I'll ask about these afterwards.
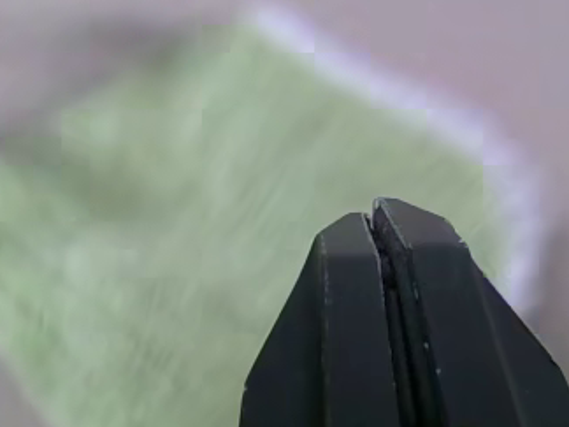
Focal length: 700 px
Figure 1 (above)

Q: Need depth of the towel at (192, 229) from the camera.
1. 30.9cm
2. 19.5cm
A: 2
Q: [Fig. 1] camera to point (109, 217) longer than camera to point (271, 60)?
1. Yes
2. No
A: 2
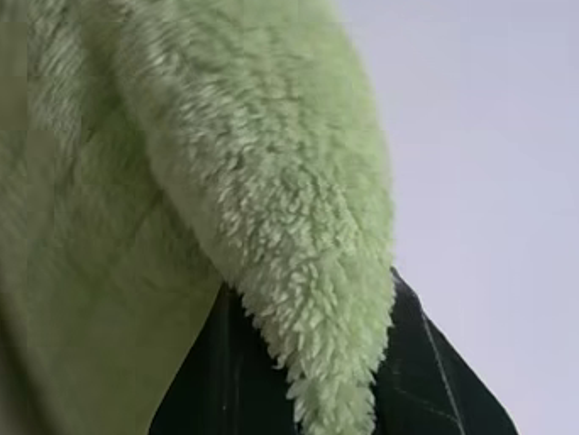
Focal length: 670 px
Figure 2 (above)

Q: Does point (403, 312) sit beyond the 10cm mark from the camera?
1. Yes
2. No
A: 2
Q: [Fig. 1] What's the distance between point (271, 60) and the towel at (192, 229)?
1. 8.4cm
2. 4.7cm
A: 1
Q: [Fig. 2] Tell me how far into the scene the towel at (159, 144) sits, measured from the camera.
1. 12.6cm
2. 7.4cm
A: 2
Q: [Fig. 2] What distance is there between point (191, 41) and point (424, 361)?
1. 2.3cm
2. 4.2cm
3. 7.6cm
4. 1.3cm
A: 2
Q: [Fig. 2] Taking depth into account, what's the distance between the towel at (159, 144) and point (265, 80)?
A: 1.4cm
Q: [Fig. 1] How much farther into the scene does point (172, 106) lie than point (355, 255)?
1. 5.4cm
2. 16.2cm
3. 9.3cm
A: 2
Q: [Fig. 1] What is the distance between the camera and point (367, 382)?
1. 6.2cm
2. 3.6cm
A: 1
